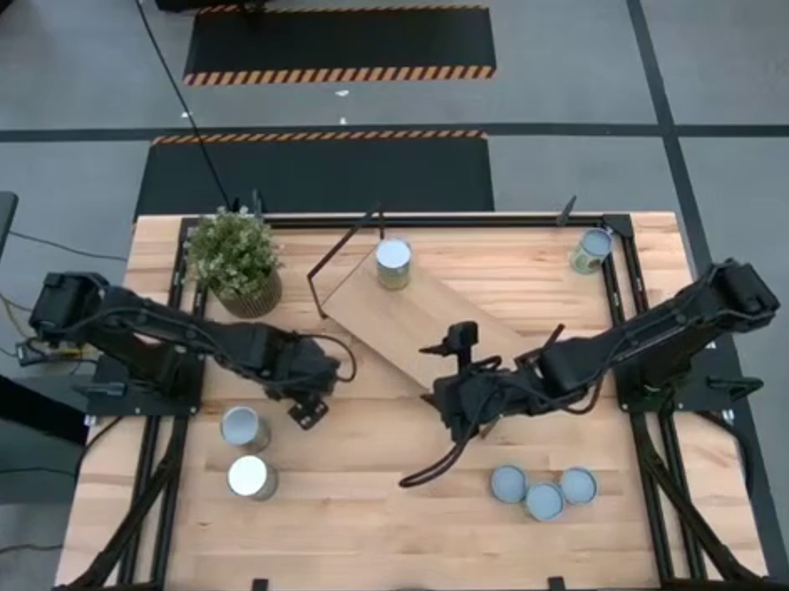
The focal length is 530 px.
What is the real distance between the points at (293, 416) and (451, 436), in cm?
26.1
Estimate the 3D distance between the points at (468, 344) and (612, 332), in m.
0.20
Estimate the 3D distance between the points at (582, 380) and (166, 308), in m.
0.54
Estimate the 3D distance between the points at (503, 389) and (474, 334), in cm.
15.2
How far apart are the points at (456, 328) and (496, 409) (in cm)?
15.1
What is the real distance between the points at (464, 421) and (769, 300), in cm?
41.5
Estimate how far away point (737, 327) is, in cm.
66.3
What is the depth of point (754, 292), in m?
0.67
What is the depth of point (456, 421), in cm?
74.2
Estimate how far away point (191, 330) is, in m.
0.70
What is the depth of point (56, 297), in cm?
67.0
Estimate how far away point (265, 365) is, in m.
0.73
